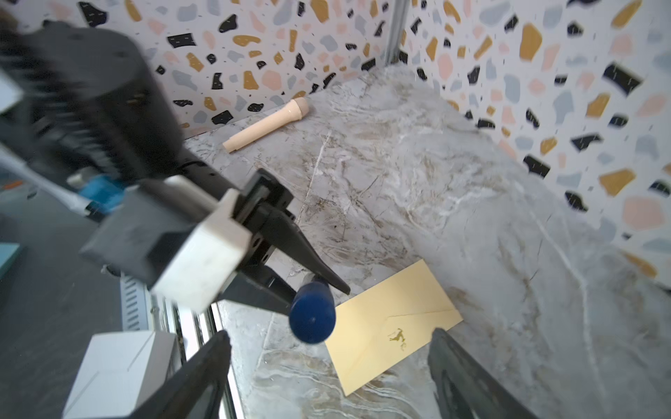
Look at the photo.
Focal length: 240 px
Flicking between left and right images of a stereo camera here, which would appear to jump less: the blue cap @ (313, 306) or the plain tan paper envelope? the plain tan paper envelope
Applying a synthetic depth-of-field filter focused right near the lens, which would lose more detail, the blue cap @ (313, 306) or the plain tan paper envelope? the plain tan paper envelope
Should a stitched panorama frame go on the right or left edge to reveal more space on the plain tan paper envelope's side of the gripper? right
